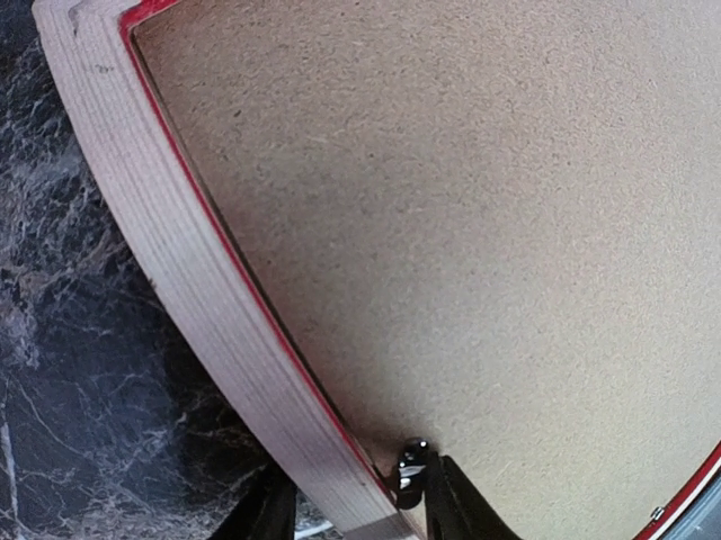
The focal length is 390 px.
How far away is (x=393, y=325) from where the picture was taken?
88mm

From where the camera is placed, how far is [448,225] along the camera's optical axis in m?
0.086

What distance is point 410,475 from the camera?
90 mm

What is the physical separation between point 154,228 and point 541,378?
0.104 m

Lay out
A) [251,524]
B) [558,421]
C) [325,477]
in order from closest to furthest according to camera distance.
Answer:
1. [251,524]
2. [325,477]
3. [558,421]

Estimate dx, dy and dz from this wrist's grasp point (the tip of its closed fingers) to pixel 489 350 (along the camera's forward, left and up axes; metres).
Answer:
(0.001, -0.033, 0.034)

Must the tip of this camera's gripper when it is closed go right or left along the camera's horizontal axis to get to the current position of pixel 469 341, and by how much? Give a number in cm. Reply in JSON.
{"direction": "right", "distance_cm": 2.7}

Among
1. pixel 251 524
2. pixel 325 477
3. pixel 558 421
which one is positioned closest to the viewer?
pixel 251 524

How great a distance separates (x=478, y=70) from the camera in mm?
80

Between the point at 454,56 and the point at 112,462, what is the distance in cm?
13.8

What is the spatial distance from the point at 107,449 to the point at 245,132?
9.0 cm

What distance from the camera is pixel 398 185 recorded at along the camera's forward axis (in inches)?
3.24

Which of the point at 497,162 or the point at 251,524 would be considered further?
the point at 497,162

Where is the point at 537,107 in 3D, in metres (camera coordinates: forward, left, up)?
(0.084, -0.048, 0.042)

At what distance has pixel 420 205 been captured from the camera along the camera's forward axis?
3.30 inches

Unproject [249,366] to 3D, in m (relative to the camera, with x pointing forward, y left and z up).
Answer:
(0.074, 0.020, -0.019)

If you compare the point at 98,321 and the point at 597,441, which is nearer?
the point at 98,321

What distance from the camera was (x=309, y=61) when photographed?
2.92 inches

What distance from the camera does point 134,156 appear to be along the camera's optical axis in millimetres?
63

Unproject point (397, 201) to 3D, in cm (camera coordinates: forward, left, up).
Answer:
(8.3, -1.0, 1.5)

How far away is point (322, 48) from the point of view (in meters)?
0.074

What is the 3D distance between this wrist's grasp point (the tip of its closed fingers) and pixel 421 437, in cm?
1.9

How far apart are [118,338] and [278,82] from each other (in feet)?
0.225

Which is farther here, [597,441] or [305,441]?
[597,441]

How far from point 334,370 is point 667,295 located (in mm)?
119

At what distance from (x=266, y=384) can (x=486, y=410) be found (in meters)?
0.060

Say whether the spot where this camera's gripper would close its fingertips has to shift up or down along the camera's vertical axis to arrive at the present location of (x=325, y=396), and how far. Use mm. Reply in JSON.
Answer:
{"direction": "up", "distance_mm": 25}
